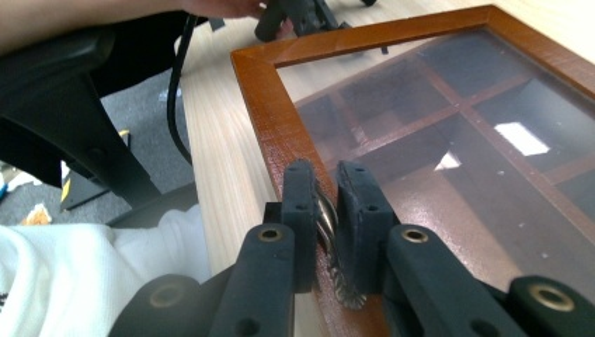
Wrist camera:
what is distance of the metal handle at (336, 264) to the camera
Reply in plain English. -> Around 10.2 centimetres.
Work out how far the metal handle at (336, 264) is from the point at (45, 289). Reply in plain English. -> 32.8 centimetres
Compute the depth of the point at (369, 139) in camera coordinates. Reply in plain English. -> Estimated at 19.2 centimetres.
